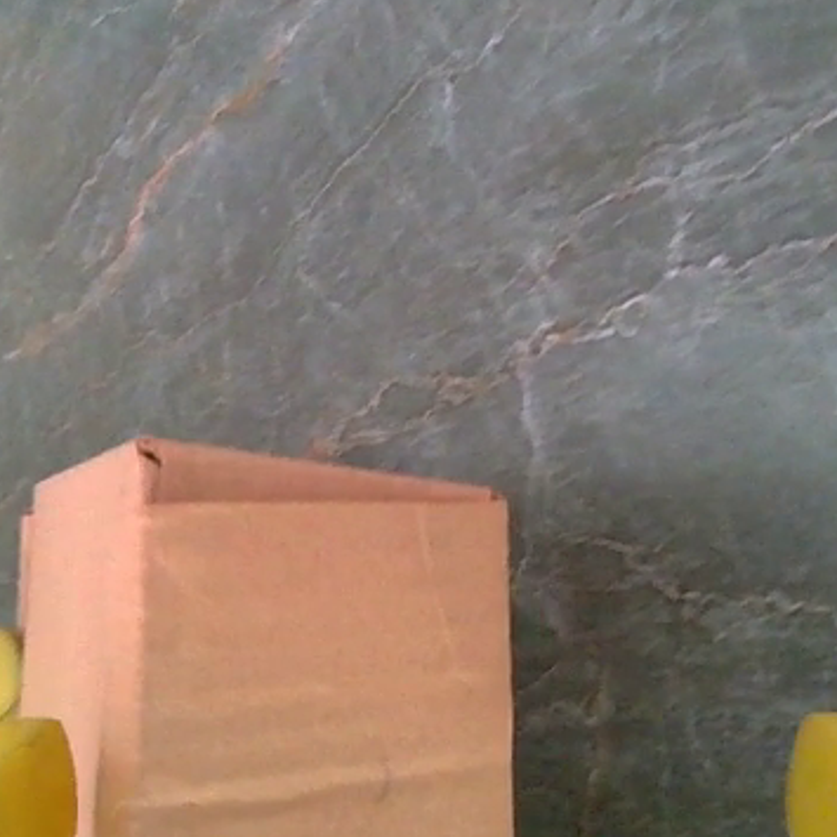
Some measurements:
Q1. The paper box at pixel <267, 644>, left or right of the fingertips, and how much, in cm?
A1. About 1.7 cm to the left.

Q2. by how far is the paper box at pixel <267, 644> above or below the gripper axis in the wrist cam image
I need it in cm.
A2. 0.9 cm up.

